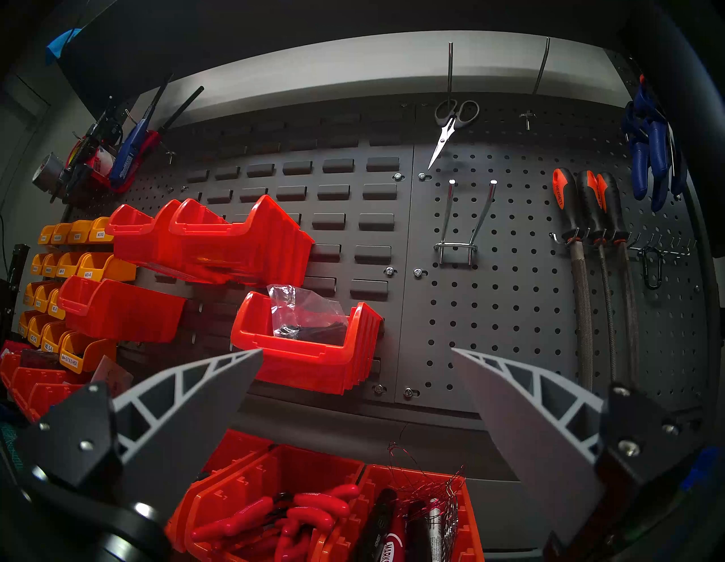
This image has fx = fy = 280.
Measured from the camera, the dark grey pegboard at (509, 305) is 0.329 metres away.
Seen from the camera, point (410, 317) lies at a depth of 0.352 metres.
Point (215, 98) lies at roughly 0.758 metres from the camera.
From the dark grey pegboard at (509, 305) to point (487, 269) it is 0.054 metres.
In terms of distance to the camera, between point (487, 269) and point (335, 63) the larger belongs to point (335, 63).
The distance between the lens and point (540, 155) is 0.375 metres.
